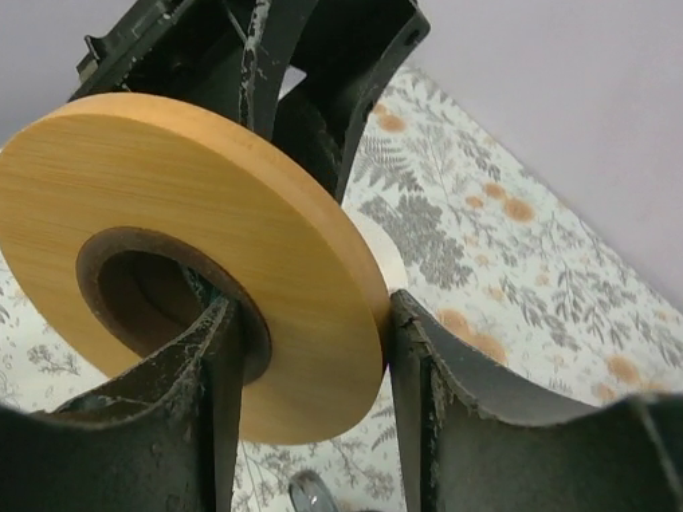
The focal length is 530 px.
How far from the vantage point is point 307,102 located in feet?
0.688

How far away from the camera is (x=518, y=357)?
524 mm

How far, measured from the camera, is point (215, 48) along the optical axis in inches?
6.12

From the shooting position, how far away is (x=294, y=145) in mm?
212

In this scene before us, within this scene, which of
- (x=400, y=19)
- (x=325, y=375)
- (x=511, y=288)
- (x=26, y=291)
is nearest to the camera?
(x=325, y=375)

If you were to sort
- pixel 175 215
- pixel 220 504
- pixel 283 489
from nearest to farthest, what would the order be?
pixel 220 504 → pixel 175 215 → pixel 283 489

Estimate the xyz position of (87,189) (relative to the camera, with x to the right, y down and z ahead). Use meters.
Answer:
(-0.061, -0.016, 0.123)

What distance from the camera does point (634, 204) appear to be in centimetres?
60.2

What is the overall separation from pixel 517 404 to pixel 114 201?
0.098 metres

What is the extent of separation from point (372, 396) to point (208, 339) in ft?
0.173

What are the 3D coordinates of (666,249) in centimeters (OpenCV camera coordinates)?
(35.8, -0.7, 58.7)

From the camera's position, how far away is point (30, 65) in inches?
24.39

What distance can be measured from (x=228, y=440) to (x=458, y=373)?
0.139 feet

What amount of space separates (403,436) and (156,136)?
7.8 centimetres

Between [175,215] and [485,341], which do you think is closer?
[175,215]

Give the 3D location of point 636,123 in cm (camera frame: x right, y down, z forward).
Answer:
(31.8, -14.3, 56.8)

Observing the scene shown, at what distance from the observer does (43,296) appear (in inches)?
6.27

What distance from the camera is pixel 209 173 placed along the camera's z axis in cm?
10.8

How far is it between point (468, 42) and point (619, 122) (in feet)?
0.820

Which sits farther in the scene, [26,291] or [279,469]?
[279,469]

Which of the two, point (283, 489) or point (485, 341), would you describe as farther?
point (485, 341)

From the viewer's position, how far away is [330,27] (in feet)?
0.621

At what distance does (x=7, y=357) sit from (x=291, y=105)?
39.9 cm
